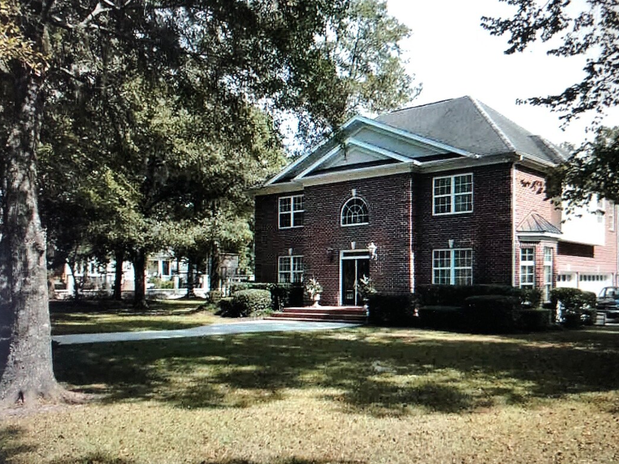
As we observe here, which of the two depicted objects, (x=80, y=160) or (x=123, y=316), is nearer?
(x=80, y=160)

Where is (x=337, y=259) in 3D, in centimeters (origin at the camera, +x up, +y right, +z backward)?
(-113, 114, -2277)

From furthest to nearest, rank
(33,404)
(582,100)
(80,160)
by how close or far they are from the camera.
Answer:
(80,160), (582,100), (33,404)

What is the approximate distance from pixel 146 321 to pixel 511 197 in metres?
13.9

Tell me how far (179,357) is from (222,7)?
6593mm

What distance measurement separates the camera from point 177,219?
26438mm

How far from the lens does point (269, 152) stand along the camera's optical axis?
52.8ft

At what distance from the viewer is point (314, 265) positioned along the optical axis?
2344 cm

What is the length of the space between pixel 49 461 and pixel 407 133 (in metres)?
18.5

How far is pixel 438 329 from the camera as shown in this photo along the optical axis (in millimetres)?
17091

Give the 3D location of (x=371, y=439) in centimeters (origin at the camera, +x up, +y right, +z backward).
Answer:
(-203, 61, -542)

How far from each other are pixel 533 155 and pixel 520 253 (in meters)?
3.55

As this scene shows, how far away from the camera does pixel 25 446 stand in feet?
17.8

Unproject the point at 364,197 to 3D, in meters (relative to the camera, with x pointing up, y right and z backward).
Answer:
(1.35, 2.16, -22.02)

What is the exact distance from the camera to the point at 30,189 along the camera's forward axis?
7374 millimetres

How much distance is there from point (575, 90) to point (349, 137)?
13289mm

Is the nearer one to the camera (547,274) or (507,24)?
(507,24)

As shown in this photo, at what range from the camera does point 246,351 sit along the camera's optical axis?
11983mm

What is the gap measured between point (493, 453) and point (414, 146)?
17.6 metres

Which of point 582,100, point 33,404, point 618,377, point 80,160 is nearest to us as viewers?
point 33,404

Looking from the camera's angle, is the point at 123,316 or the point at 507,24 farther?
the point at 123,316

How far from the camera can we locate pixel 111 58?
10.6 m

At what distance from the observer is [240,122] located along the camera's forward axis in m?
10.7
